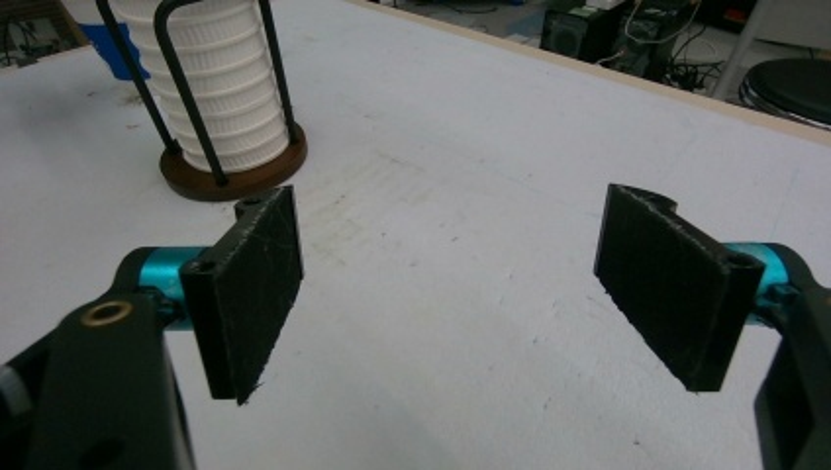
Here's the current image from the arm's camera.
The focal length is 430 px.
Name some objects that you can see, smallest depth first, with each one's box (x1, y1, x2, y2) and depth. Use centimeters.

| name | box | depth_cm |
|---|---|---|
| white paper cup stack | [114, 0, 288, 172] | 24.8 |
| black wire cup holder | [96, 0, 308, 202] | 29.0 |
| black stool | [739, 59, 831, 131] | 85.9 |
| black computer tower | [541, 0, 629, 63] | 147.6 |
| black computer tower | [606, 6, 694, 82] | 151.5 |

